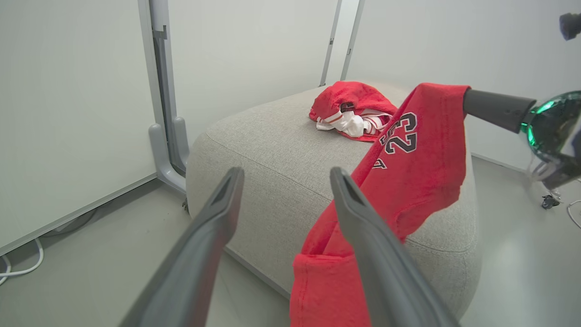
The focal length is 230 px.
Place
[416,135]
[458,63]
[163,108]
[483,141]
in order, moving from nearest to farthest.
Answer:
[416,135] → [163,108] → [458,63] → [483,141]

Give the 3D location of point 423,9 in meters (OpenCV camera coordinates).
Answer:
(0.626, -0.726, 1.023)

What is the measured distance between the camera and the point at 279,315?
1.668 ft

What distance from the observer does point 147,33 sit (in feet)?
1.812

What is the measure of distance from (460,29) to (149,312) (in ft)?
4.568

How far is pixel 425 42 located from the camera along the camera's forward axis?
1.073m

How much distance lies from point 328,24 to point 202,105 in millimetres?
897

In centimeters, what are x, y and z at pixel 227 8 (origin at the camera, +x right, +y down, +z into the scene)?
(-19.8, -48.7, 70.1)

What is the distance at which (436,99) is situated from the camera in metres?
0.184

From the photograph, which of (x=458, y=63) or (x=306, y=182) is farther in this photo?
(x=458, y=63)

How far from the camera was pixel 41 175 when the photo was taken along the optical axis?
18.99 inches

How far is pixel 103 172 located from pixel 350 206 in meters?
0.729

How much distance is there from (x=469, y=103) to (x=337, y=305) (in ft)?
0.852

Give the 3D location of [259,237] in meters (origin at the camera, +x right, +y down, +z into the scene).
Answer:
(-0.054, 0.134, 0.418)

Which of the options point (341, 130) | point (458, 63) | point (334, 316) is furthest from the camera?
point (458, 63)

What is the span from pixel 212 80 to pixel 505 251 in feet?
3.759

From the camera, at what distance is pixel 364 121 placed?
45.7 centimetres

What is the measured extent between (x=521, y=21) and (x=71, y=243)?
1.751 metres

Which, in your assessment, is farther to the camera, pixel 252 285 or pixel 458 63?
pixel 458 63

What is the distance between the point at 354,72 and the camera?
52.58 inches

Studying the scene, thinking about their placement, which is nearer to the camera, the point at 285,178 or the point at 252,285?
the point at 285,178

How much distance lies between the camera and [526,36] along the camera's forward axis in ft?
2.871

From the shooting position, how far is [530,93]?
3.111 feet
